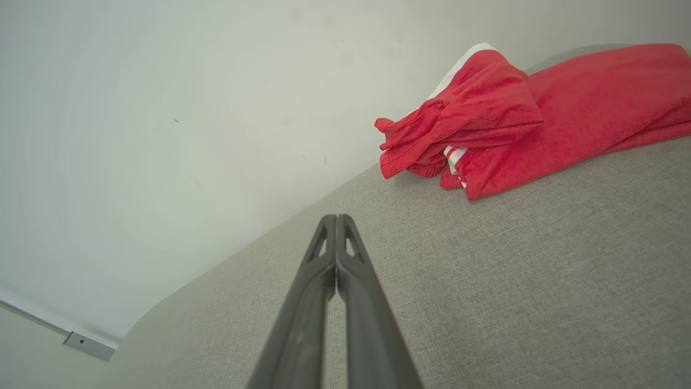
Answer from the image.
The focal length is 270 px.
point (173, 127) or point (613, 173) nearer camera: Point (613, 173).
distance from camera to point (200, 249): 69.1 centimetres.
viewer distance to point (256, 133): 53.2 centimetres.
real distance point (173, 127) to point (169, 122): 1.1 centimetres.
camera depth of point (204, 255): 70.2 centimetres.
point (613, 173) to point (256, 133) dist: 51.9 centimetres.
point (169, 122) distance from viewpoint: 51.2 centimetres.
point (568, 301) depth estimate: 15.1 centimetres.
